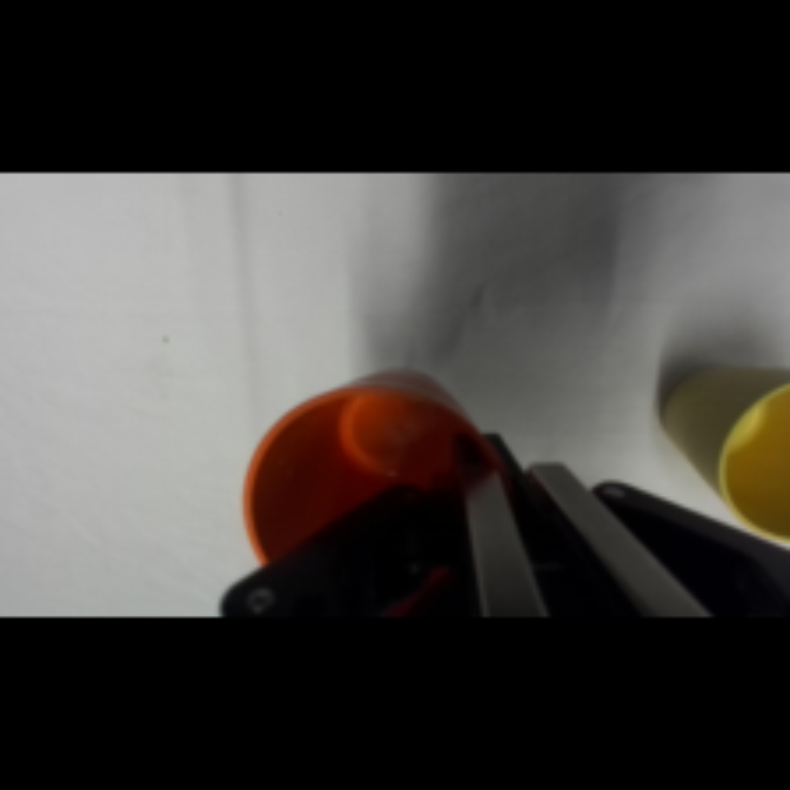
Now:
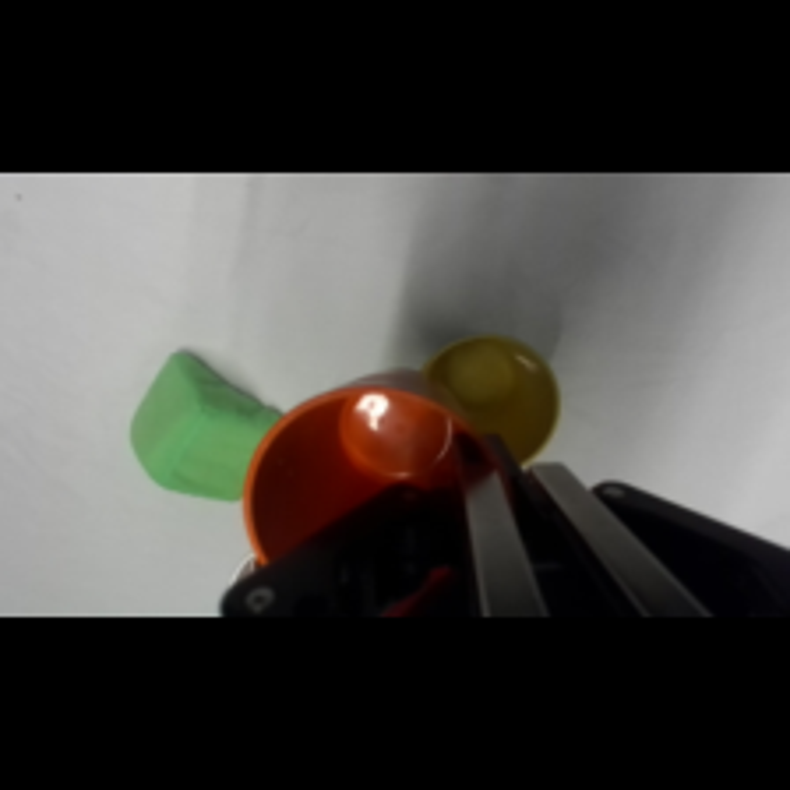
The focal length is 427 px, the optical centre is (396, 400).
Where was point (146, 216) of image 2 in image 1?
[302, 326]
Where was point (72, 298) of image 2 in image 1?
[238, 428]
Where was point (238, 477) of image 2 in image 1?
hidden
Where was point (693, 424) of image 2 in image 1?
out of view
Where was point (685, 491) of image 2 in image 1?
out of view
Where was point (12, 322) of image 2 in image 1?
[180, 467]
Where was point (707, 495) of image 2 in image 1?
out of view
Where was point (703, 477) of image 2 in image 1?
out of view
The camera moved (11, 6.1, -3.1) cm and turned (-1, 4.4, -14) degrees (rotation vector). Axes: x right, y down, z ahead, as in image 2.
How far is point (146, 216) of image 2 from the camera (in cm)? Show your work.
Match in image 1: (302, 326)
Lens distortion: small
Without the rotation = (302, 326) rotated by (1, -4.4, 14) degrees = (289, 292)
Shift in x = 289 - 146 = 143 px
Pixels from centre = 289 - 396 = -107 px
Depth = (focal length * move right - pixels from centre * move ahead) / shift = (427 * 11 - (-107) * (-3.1)) / 143 = (4697 - 331.7) / 143 = 4365.3 / 143 = 30.5 cm
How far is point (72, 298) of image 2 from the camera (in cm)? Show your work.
Match in image 1: (238, 428)
Lens distortion: small
Without the rotation = (238, 428) rotated by (1, -4.4, 14) degrees = (199, 377)
Shift in x = 199 - 72 = 127 px
Pixels from centre = 199 - 396 = -197 px
Depth = (focal length * move right - pixels from centre * move ahead) / shift = (427 * 11 - (-197) * (-3.1)) / 127 = (4697 - 610.7) / 127 = 4086.3 / 127 = 32.2 cm
